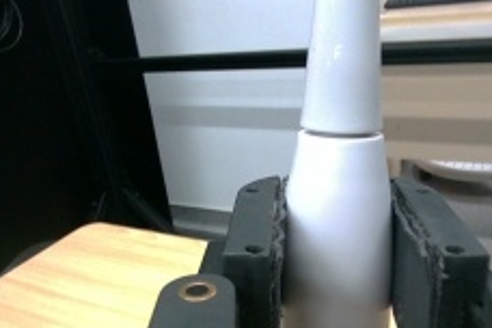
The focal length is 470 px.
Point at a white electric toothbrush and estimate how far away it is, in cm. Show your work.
Pixel: (339, 214)
Edge pixels: (287, 185), (389, 190)
Size in pixels = √((389 − 287)² + (190 − 185)²) = 102 px
True size ≈ 2.0 cm
Distance from the camera = focal length × true size ÷ size in pixels = 470 × 2.0 ÷ 102 = 9.2 cm
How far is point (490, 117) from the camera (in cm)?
124.3
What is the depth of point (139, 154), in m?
1.490
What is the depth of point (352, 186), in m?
0.090
